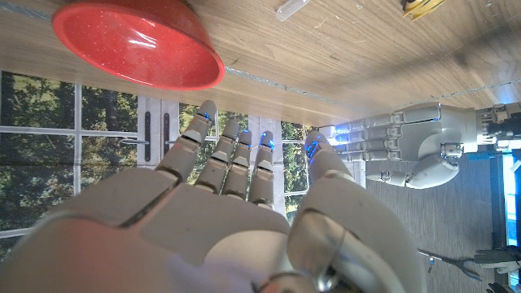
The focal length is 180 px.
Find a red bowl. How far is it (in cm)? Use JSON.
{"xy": [140, 37], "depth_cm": 23.0}
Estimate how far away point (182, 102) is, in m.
0.529
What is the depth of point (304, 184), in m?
0.768
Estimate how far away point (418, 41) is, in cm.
25.2
